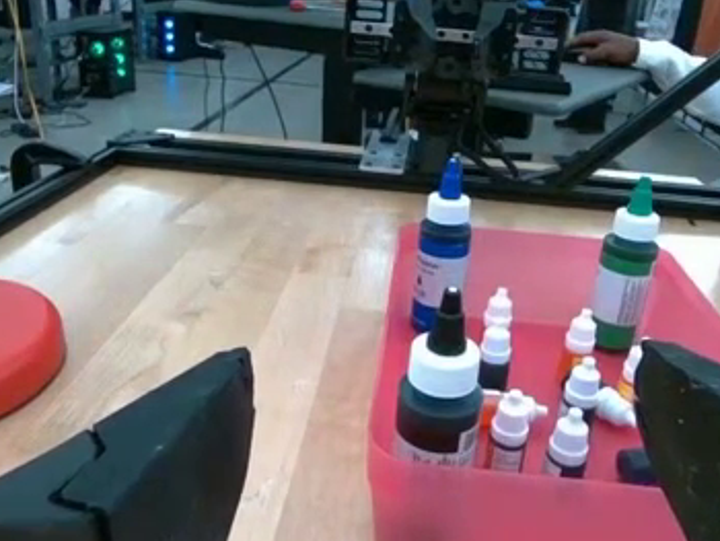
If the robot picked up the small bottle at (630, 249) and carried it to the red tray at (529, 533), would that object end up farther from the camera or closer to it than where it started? closer
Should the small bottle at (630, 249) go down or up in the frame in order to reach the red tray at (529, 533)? down
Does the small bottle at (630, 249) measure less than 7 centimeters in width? yep
